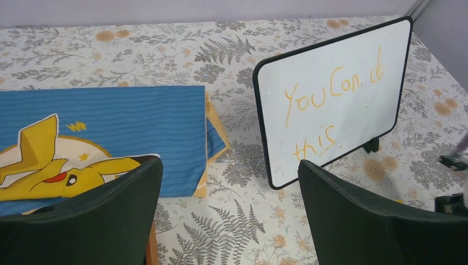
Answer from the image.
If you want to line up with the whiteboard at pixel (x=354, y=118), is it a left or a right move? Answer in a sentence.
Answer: To grasp the whiteboard at pixel (x=354, y=118), the jaws have to slide right.
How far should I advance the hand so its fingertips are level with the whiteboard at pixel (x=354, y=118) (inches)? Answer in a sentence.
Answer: The remaining forward travel before the fingers are even with the whiteboard at pixel (x=354, y=118) is 7.8in.
